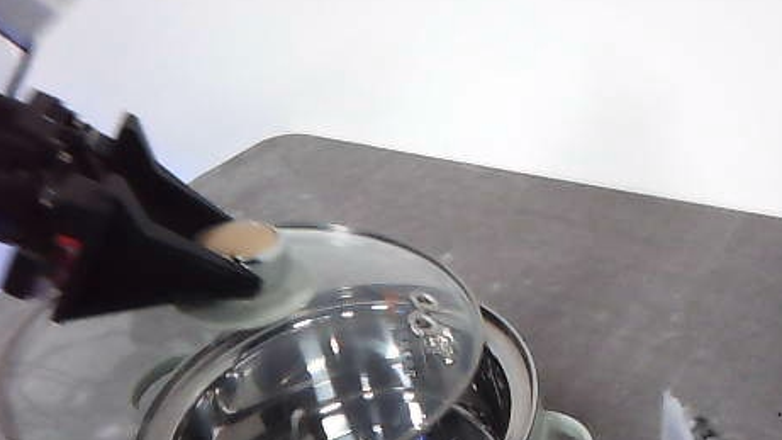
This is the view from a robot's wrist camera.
**Question:** As pictured, are the gripper fingers to the right or the left of the lid near (357,345)?
[a] left [b] right
**Answer:** b

**Question:** Would moving the gripper ahead by 30in carry its fingertips past the lid near (357,345)?
[a] No [b] Yes
**Answer:** b

